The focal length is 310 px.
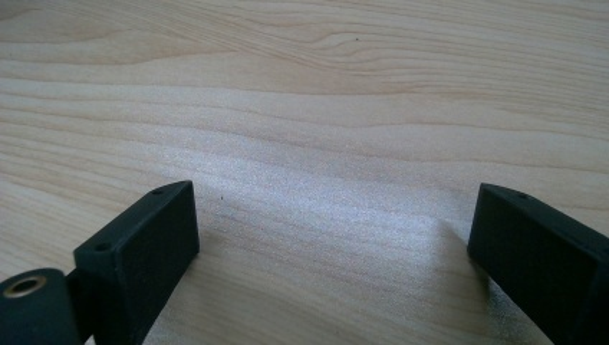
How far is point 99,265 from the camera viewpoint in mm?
52
